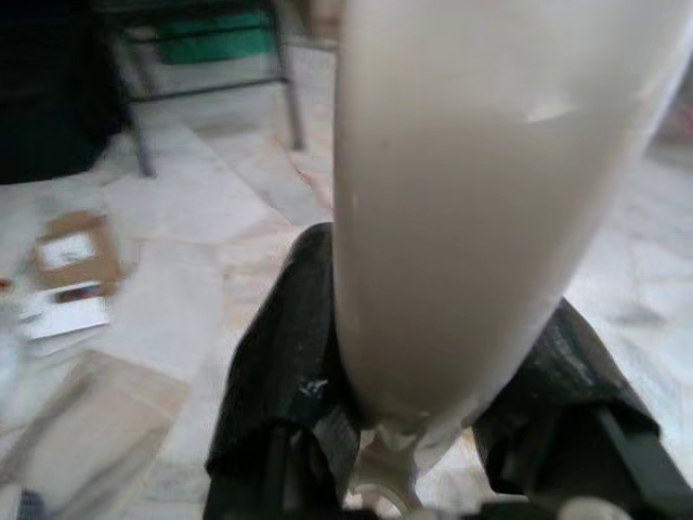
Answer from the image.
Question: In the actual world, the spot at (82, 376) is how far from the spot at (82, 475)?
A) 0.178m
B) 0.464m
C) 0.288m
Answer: A) 0.178m

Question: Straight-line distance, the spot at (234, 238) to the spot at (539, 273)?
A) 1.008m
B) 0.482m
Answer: A) 1.008m

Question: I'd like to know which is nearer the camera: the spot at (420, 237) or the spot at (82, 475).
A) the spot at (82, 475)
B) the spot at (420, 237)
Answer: B) the spot at (420, 237)

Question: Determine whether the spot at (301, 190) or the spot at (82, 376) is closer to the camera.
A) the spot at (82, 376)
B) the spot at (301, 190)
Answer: A) the spot at (82, 376)

